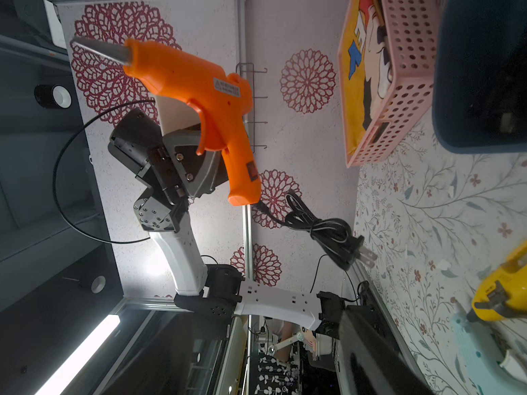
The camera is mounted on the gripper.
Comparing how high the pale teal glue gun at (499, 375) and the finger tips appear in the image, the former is lower.
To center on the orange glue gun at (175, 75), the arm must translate left.
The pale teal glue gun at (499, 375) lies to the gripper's right.
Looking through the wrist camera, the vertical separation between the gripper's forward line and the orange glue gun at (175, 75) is 4 inches up.
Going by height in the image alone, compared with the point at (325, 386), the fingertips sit higher.
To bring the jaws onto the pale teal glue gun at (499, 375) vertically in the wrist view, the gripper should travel 6 inches down.
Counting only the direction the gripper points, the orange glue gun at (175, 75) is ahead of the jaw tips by 5 inches.
